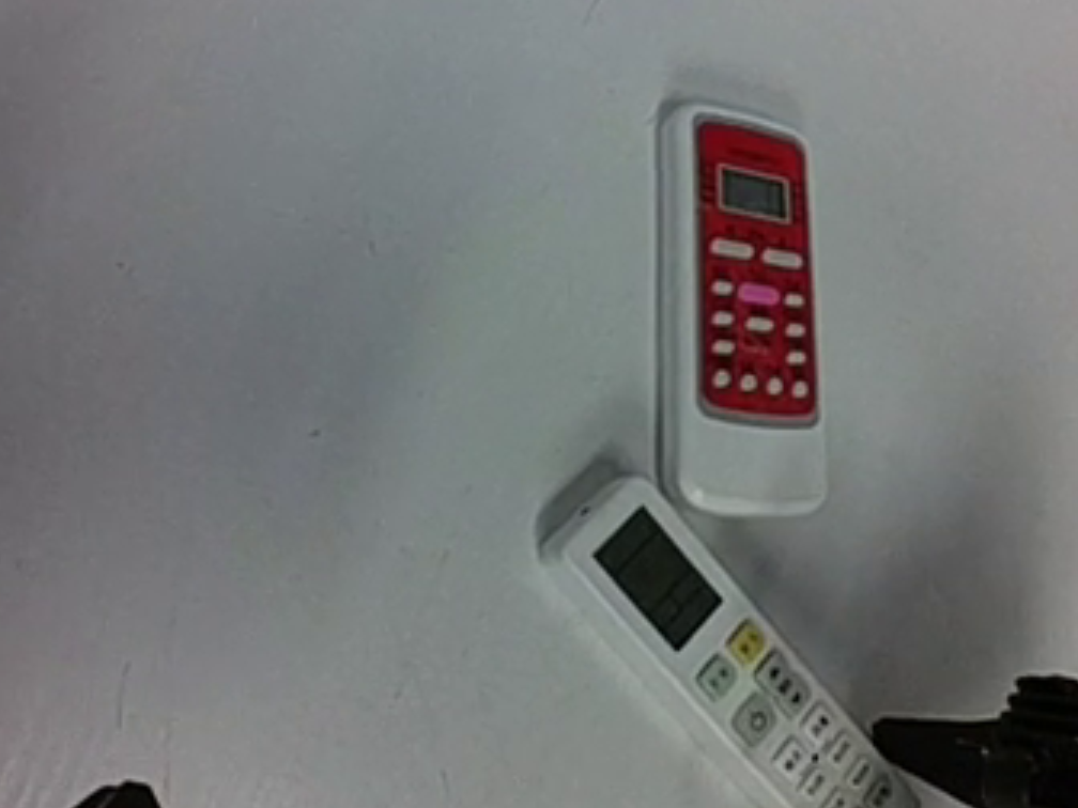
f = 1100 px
| physical length of the white remote at <742, 373> (centimetres) | 13 |
| measured depth of the white remote at <742, 373> (centimetres) | 33 |
